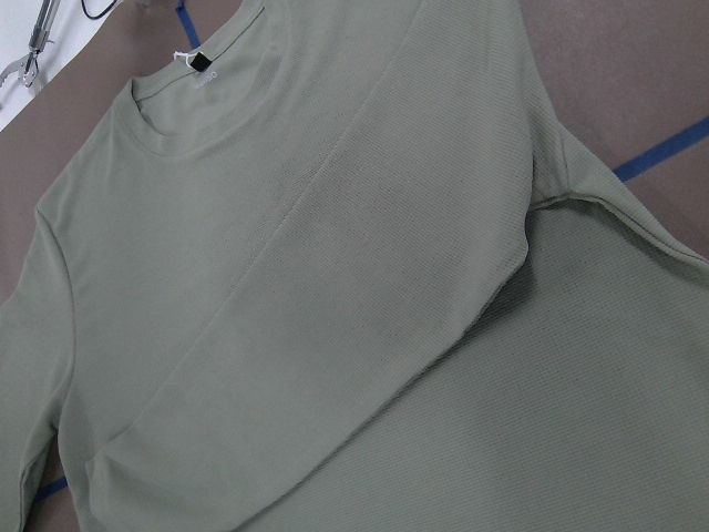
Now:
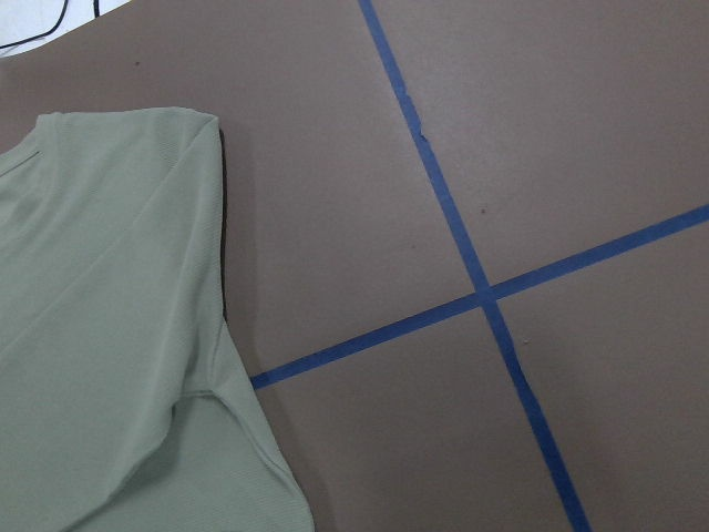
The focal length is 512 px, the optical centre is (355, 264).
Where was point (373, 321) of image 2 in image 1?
out of view
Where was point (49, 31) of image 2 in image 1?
out of view
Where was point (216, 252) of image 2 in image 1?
[524, 41]
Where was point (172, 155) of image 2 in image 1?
out of view
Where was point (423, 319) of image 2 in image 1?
out of view
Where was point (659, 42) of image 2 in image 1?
out of view
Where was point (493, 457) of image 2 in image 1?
out of view
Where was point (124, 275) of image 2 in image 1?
[407, 103]
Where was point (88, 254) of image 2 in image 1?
[354, 94]
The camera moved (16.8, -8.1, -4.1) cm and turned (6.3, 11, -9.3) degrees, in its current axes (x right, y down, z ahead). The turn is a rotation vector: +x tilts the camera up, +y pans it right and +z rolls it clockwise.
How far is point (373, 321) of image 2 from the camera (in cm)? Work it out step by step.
In image 1: out of view, so can't triangulate
Estimated depth ~ 35.9 cm
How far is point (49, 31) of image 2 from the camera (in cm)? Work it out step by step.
In image 1: out of view, so can't triangulate
Estimated depth ~ 54.0 cm
